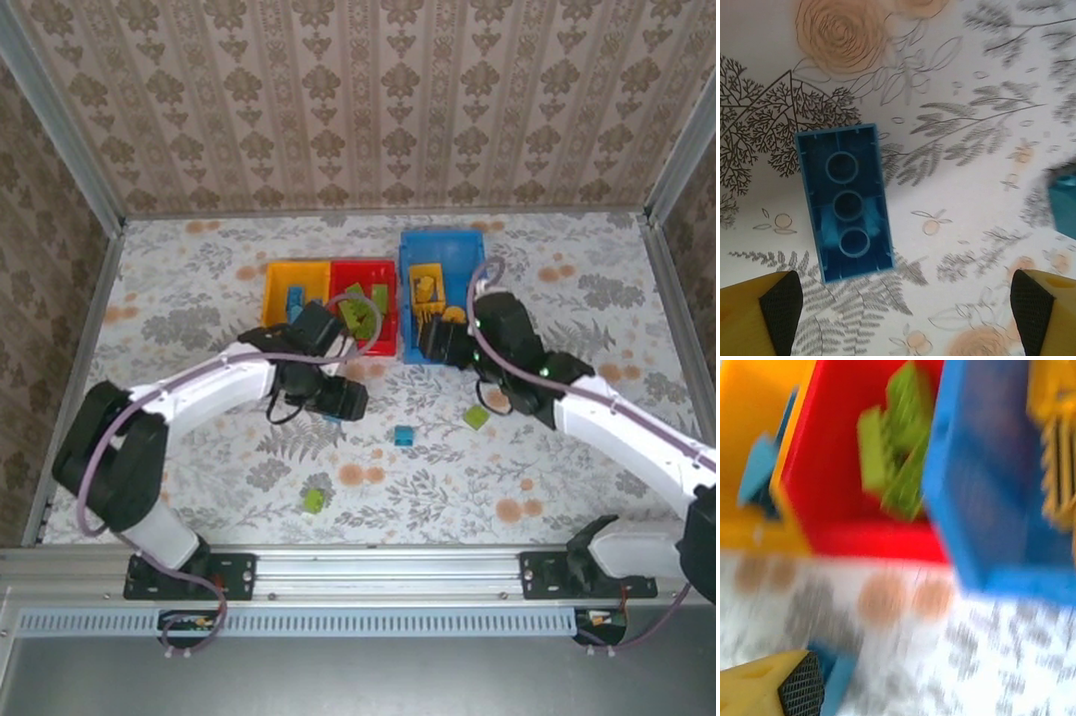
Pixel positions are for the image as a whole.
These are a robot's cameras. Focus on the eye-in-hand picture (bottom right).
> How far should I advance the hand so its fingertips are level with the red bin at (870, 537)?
17.6 cm
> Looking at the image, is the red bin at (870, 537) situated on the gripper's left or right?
left
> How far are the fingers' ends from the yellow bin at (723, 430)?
35.2 cm
